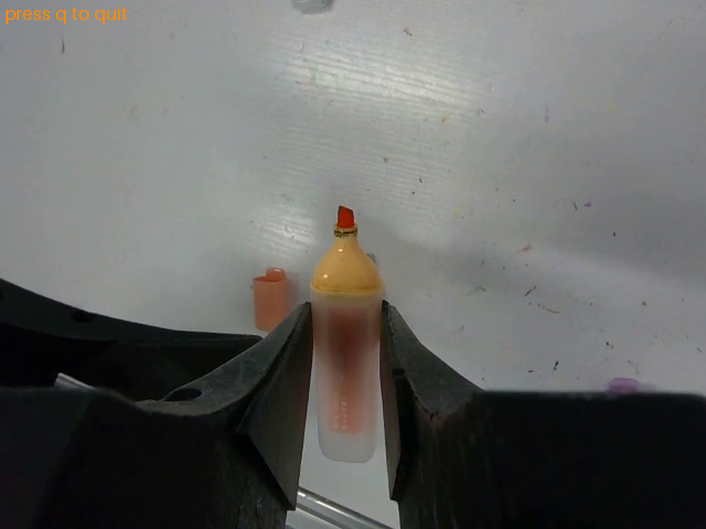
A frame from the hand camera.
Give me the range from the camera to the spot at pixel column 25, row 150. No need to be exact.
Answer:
38 centimetres.
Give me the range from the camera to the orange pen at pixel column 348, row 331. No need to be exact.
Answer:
14 centimetres.
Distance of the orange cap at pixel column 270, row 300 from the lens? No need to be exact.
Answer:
31 centimetres.
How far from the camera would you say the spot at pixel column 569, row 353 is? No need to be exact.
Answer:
27 centimetres.
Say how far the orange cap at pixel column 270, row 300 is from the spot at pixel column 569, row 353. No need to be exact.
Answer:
20 centimetres.
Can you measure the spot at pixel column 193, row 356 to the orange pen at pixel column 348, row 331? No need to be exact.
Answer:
9 centimetres.
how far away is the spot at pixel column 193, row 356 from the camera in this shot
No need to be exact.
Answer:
19 centimetres.
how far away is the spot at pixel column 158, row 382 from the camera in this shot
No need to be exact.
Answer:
20 centimetres.
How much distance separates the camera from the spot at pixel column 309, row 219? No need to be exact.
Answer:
31 centimetres.
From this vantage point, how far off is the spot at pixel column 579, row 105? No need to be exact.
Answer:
24 centimetres.
